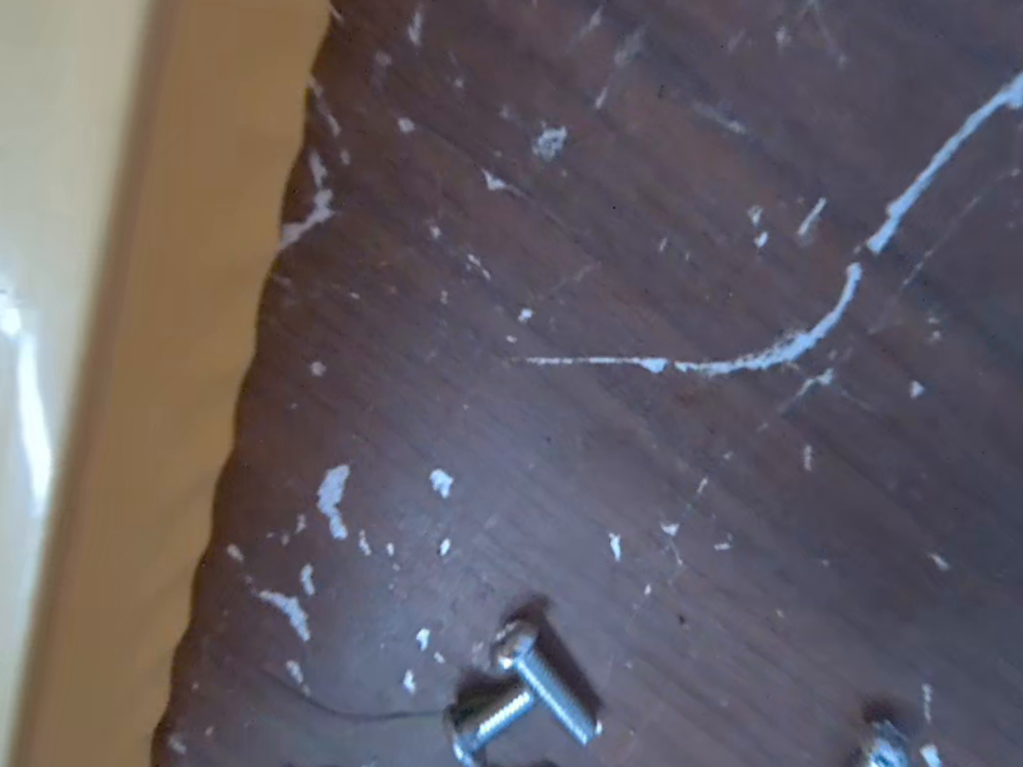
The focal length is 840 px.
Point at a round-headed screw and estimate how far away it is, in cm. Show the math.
Pixel: (475, 722)
Opposite edges: (454, 750), (515, 679)
Size in pixels = sqrt((515 - 454)^2 + (750 - 679)^2) = 94 px
Actual size: about 1.6 cm
Depth = focal length * actual size / size in pixels = 840 * 1.6 / 94 = 14.3 cm
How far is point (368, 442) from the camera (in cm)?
14.2
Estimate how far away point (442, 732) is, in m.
0.154
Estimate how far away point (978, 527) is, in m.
0.139
